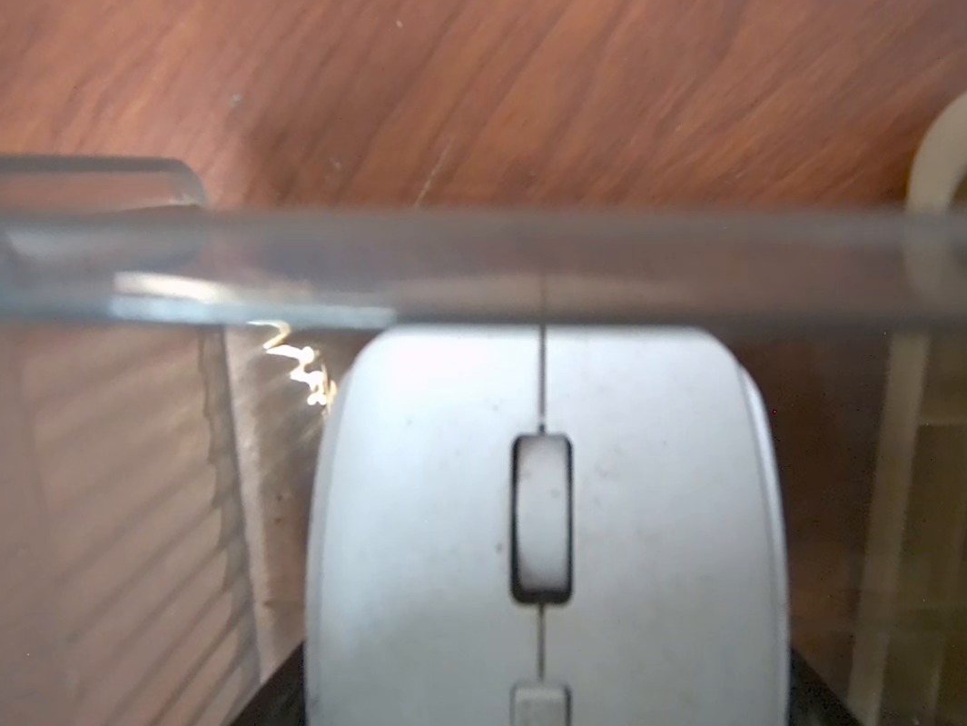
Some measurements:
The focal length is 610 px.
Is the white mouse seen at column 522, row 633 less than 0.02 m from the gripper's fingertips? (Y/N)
N
